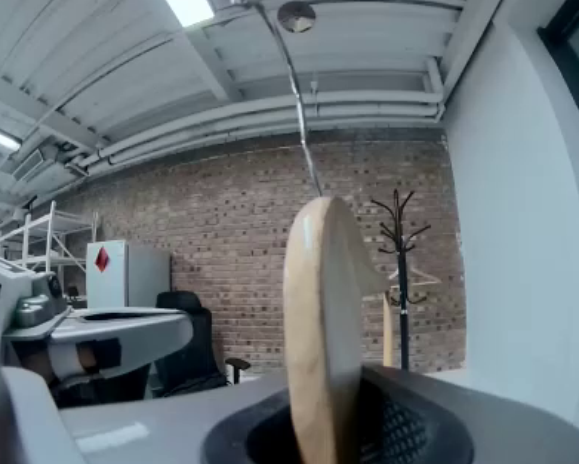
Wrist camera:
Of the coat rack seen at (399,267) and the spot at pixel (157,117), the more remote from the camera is the spot at pixel (157,117).
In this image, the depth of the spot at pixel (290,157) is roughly 6.4 feet.
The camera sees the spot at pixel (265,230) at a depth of 6.2 feet.
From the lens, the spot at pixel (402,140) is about 5.7 feet away.
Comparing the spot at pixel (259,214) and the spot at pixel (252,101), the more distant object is the spot at pixel (259,214).
